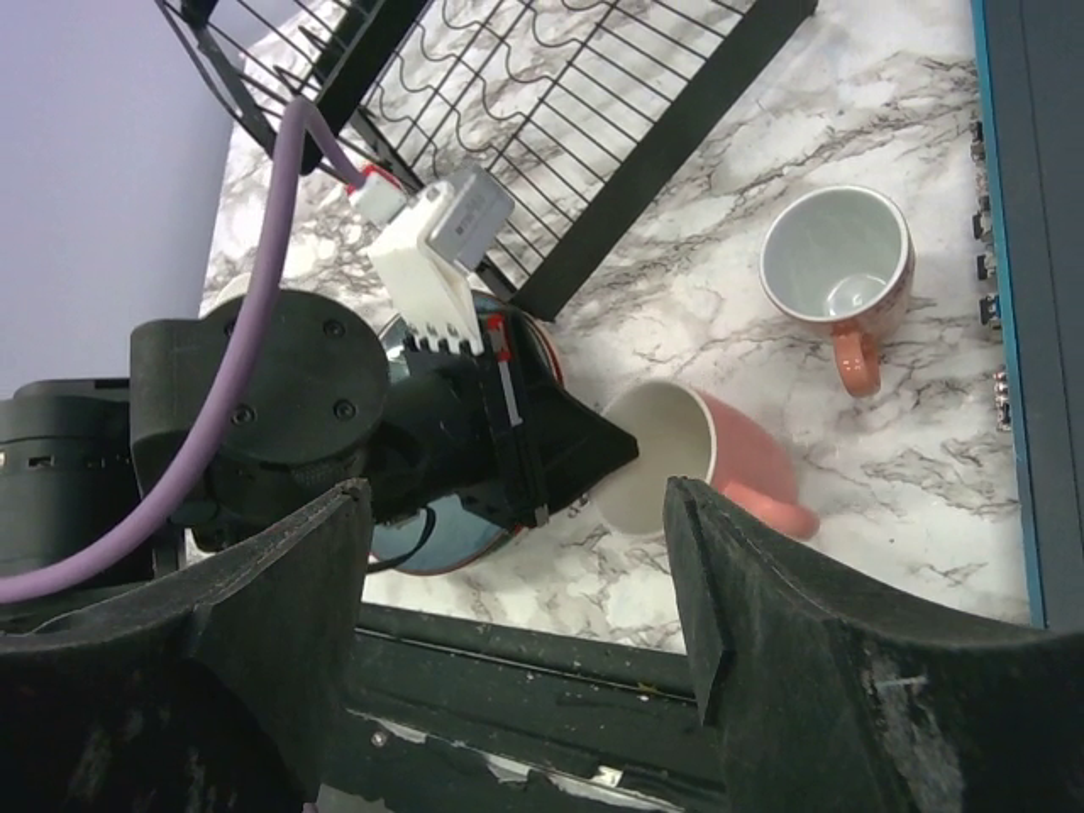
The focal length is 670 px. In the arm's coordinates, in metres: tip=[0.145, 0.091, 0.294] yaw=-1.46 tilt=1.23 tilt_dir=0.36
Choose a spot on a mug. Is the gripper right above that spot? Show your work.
Mug: pixel (837, 254)
Where the gripper would land: (827, 556)
Offset right in the image ≈ 0.037 m
Offset up in the image ≈ 0.157 m
Image right, in the arm's axes = (cos(yaw), sin(yaw)) = (cos(-1.46), sin(-1.46)) = (0.111, -0.994)
Image up, in the arm's axes = (-sin(yaw), cos(yaw)) = (0.994, 0.111)
Move = offset right × image right + offset up × image up = 0.037 × (0.111, -0.994) + 0.157 × (0.994, 0.111) = (0.160, -0.019) m
Target = tip + move = (0.145, 0.091) + (0.160, -0.019) = (0.305, 0.072) m
Distance to move = √(0.160² + (-0.019)²) = 0.161 m
Lined up (within 0.02 m)? 0.161 ≥ 0.02, so no
